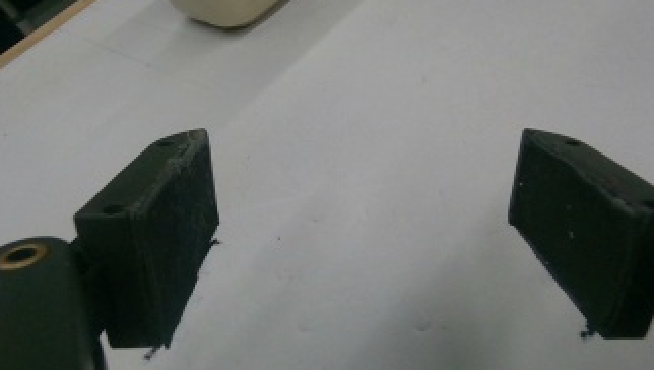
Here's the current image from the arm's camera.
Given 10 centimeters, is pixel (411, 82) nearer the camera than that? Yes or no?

No.

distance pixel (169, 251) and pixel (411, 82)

The distance is about 13.9 centimeters.

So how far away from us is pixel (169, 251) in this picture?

Its depth is about 8.7 centimeters.

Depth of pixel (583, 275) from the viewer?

Depth: 8.3 centimeters.

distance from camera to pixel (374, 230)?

Estimated at 15.2 centimeters.

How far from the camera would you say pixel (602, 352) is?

Roughly 10.8 centimeters from the viewpoint.

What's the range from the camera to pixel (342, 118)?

Roughly 19.2 centimeters from the viewpoint.

